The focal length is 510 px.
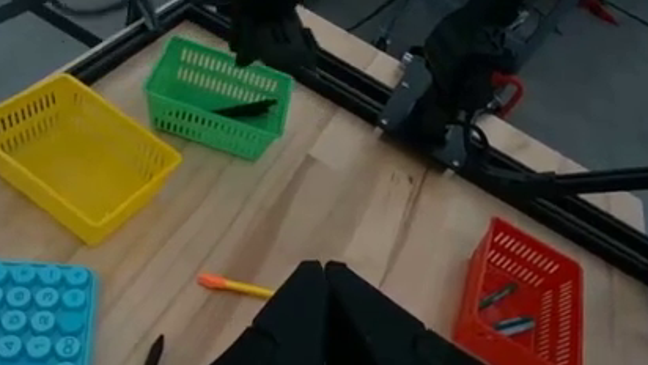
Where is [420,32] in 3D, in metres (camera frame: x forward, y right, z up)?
(2.683, 0.486, 0.766)

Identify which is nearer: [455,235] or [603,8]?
[455,235]

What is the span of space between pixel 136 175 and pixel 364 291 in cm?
45.0

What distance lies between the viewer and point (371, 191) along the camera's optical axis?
0.621m

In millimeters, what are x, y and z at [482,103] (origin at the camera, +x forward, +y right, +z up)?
(646, 192, 97)

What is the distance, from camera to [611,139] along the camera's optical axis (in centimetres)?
284.8

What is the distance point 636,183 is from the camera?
0.624 m

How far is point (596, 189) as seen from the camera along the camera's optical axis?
0.646 meters

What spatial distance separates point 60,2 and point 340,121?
1.807 metres

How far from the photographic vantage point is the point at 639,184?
2.042 ft

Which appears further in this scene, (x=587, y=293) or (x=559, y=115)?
(x=559, y=115)

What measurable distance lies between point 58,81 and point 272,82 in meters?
0.239

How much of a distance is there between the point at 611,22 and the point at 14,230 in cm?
458.4

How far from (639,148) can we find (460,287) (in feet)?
9.215

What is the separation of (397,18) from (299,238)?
2.230 metres

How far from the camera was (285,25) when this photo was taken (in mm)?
448

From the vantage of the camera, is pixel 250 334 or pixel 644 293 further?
pixel 644 293

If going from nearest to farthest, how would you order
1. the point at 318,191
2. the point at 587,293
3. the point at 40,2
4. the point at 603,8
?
the point at 318,191
the point at 587,293
the point at 40,2
the point at 603,8

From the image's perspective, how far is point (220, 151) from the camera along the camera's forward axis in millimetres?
568

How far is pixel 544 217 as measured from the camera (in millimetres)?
697

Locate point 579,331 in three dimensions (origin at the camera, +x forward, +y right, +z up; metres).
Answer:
(0.514, 0.250, -0.146)

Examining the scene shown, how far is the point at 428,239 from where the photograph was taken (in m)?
0.603

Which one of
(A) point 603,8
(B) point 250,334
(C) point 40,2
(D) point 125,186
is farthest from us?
(A) point 603,8
